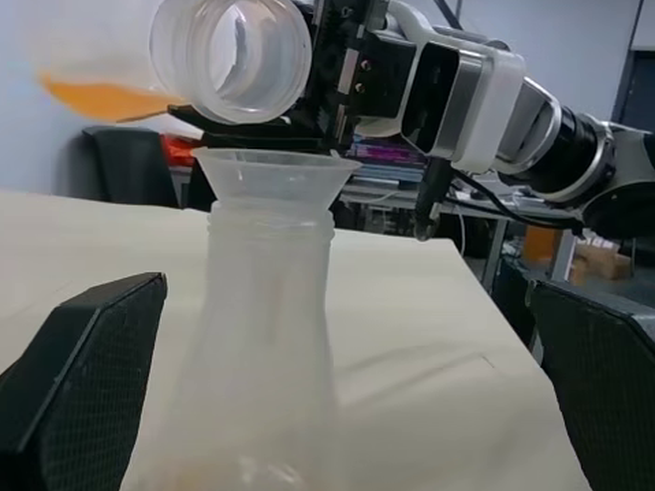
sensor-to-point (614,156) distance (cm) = 34.9
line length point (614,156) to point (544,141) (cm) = 7.0
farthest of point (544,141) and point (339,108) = point (544,141)
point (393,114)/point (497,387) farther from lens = point (497,387)
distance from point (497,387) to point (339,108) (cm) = 24.7
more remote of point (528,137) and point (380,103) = point (528,137)
